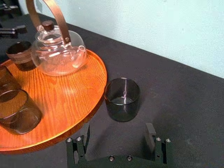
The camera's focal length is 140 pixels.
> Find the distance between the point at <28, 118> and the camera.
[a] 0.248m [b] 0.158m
[a] 0.248m
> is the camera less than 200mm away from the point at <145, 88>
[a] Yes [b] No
[b] No
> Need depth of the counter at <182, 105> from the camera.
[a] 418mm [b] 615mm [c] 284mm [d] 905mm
[c] 284mm
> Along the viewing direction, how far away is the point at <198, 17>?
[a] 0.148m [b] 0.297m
[b] 0.297m
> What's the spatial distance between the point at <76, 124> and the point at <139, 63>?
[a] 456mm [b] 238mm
[b] 238mm
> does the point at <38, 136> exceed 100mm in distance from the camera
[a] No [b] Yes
[b] Yes
